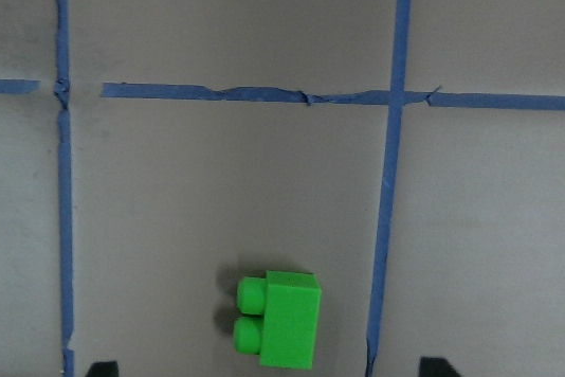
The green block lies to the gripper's right.
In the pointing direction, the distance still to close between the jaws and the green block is 18.4 centimeters.
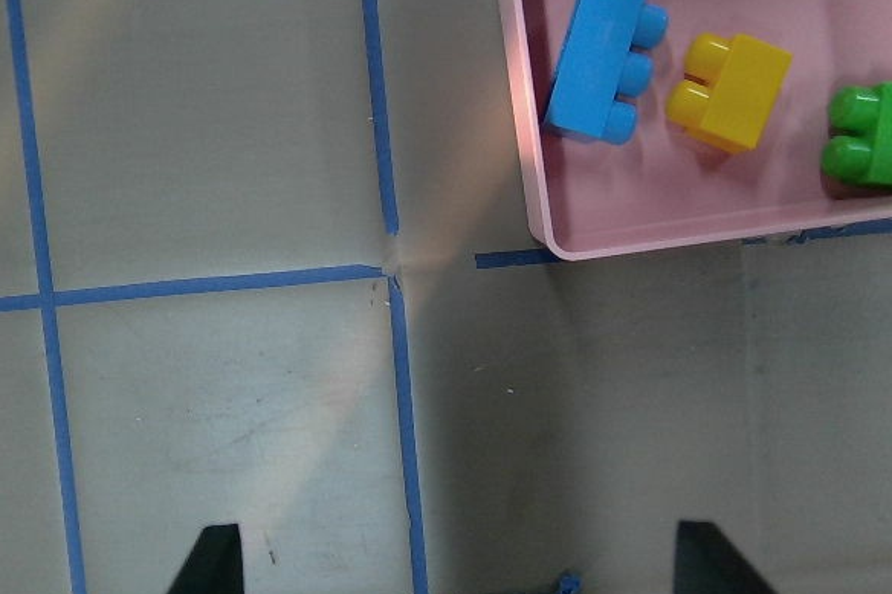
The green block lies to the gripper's right.
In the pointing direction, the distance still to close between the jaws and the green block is 30.5 centimeters.
